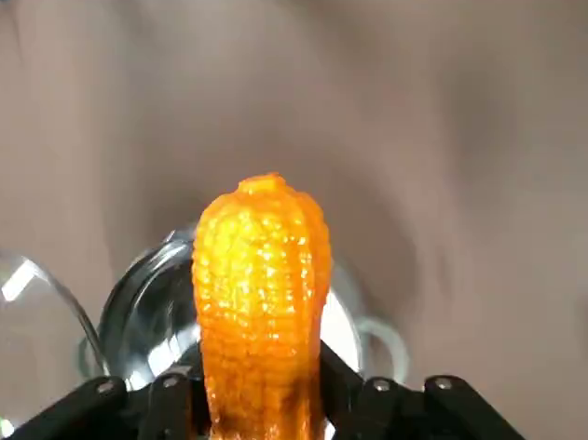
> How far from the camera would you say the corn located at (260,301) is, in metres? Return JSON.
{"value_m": 0.10}
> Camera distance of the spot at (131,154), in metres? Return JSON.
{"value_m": 0.46}
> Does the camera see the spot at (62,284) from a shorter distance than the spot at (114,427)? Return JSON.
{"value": false}
